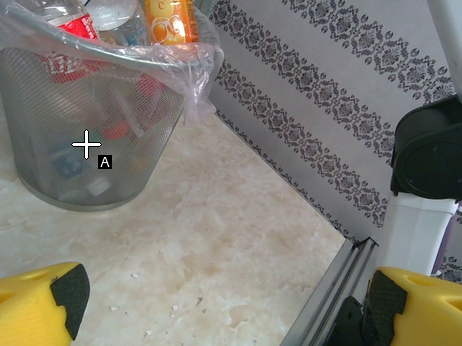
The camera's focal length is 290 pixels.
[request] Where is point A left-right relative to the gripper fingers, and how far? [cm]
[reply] left: 16.5cm
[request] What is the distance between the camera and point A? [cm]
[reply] 32.9cm
